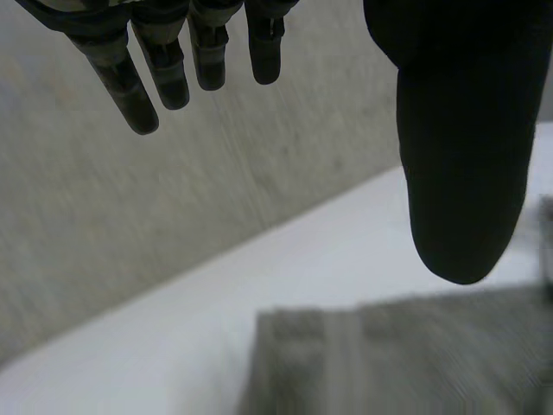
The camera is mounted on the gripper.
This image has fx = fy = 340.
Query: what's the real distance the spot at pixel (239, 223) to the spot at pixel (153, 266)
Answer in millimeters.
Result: ~191 millimetres
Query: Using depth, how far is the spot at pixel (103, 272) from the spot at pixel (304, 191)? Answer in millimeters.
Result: ~438 millimetres
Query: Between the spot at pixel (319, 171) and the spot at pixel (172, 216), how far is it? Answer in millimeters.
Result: ~336 millimetres
